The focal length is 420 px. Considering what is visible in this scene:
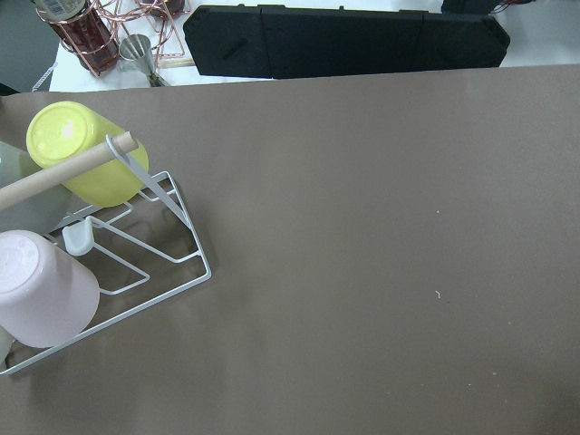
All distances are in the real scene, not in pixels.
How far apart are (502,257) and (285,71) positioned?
354 millimetres

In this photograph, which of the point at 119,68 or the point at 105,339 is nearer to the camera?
the point at 105,339

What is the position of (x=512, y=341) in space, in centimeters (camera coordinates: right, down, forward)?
(20.9, 11.4, 39.5)

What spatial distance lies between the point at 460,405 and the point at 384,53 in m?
0.40

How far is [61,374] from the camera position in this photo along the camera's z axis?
1.367 ft

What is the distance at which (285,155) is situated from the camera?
47.8 cm

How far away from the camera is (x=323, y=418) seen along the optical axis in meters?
0.39

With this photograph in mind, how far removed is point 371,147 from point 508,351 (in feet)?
0.81

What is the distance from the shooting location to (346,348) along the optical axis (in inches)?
15.93

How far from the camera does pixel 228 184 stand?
0.47m

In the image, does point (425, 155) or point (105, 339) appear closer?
point (105, 339)

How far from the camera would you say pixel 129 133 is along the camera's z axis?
0.973 feet

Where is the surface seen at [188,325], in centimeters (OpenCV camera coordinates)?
(-10.3, 10.7, 42.3)

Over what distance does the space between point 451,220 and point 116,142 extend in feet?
1.08

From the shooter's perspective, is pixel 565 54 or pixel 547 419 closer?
pixel 547 419

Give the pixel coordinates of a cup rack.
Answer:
[100, 245]

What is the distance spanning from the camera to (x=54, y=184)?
11.67 inches

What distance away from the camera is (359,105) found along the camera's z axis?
1.615ft
